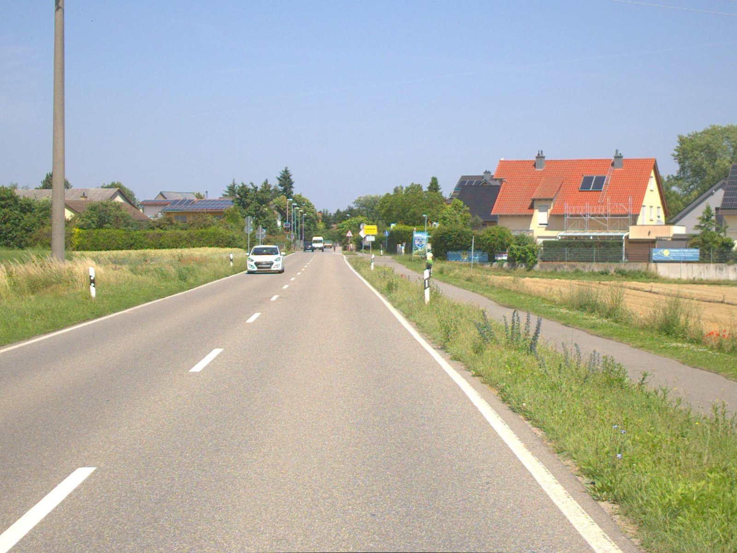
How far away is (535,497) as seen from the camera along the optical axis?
9825 millimetres

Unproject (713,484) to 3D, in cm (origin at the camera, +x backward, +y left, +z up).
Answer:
(-1011, -221, -132)

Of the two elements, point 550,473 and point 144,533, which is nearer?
point 144,533

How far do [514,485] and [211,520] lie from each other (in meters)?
2.39

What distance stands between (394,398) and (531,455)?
4108 mm

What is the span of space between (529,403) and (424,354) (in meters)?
7.57

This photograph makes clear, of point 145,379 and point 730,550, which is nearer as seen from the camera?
point 730,550

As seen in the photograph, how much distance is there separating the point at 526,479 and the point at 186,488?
228 cm

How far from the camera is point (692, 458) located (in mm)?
11399

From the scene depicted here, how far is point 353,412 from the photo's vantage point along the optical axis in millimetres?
14402

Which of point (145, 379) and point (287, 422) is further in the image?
point (145, 379)

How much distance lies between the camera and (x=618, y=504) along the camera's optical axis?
950 cm

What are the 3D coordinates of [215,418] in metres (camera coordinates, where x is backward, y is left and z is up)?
(-13.69, 1.33, -1.22)

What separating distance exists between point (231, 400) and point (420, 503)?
589 centimetres

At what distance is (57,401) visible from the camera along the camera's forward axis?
49.8 feet

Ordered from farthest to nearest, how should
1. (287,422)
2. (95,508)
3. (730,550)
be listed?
1. (287,422)
2. (95,508)
3. (730,550)

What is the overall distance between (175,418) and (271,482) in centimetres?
363

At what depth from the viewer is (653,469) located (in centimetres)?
1050

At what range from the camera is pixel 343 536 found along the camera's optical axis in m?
8.36

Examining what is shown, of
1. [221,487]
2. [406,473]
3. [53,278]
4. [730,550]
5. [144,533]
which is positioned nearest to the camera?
[730,550]

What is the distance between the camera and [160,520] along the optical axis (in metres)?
8.73

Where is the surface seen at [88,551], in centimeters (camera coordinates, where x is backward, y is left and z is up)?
(-783, 139, -135)

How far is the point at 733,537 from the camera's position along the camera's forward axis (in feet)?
26.4
